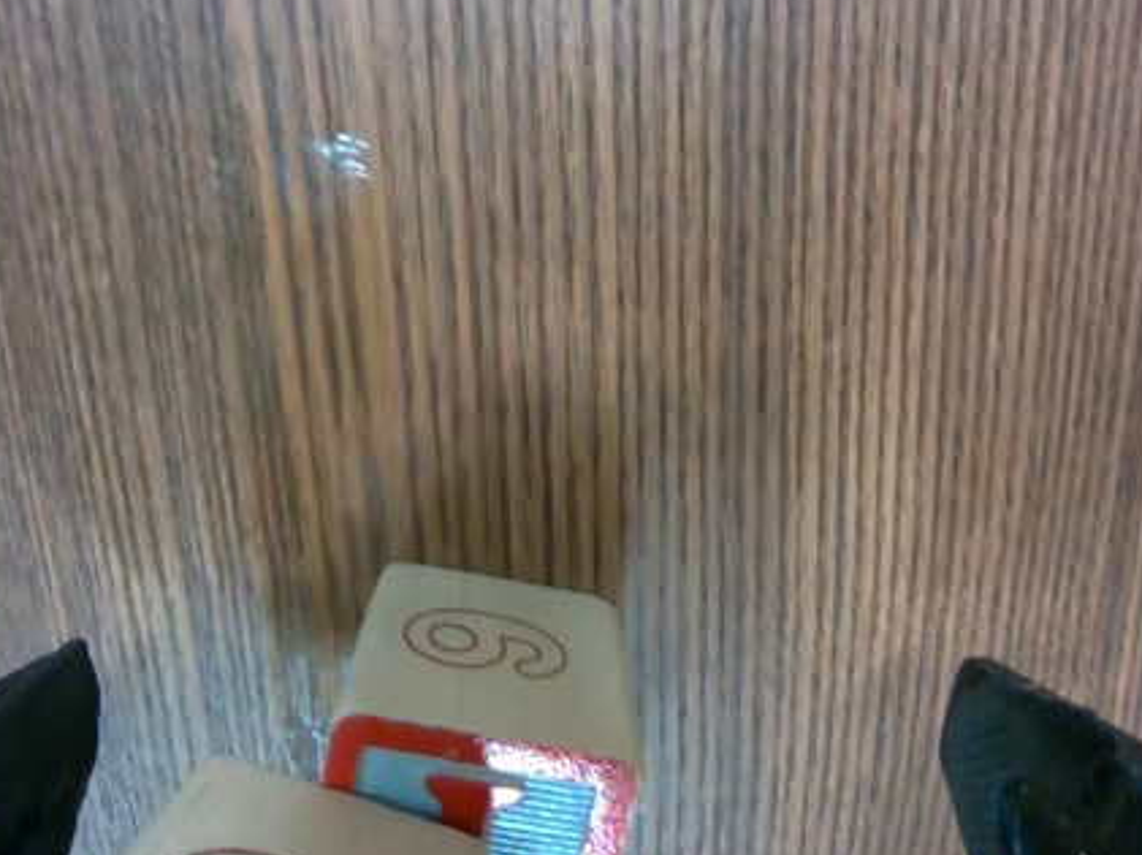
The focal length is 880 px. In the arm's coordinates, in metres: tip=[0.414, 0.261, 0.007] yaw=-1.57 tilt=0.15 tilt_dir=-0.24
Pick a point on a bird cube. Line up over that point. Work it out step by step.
Bird cube: pixel (489, 742)
Going straight down, the gripper lands at: (519, 700)
Offset right in the image: about -0.003 m
Offset up in the image: about 0.006 m (measured in the arm's xy plane; from this camera angle, the point appears below the landing spot)
Image right, in the arm's axes = (cos(yaw), sin(yaw)) = (cos(-1.57), sin(-1.57)) = (0.001, -1.000)
Image up, in the arm's axes = (-sin(yaw), cos(yaw)) = (1.000, 0.001)
Move = offset right * image right + offset up * image up = -0.003 * (0.001, -1.000) + 0.006 * (1.000, 0.001) = (0.006, 0.003) m
Goal = tip + move = (0.414, 0.261) + (0.006, 0.003) = (0.420, 0.264) m
Length of the move = sqrt(0.006^2 + 0.003^2) = 0.007 m
Lined up to begin with (within 0.02 m)? 0.007 < 0.02, so yes
